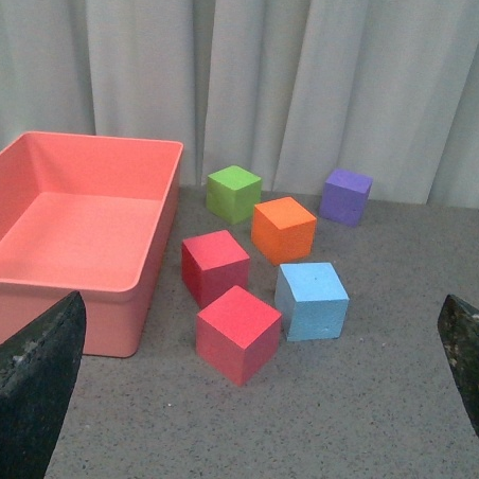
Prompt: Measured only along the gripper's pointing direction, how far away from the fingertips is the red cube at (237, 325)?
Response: ~21.9 cm

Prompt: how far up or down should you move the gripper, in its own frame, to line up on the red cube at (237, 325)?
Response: 20.8 cm down

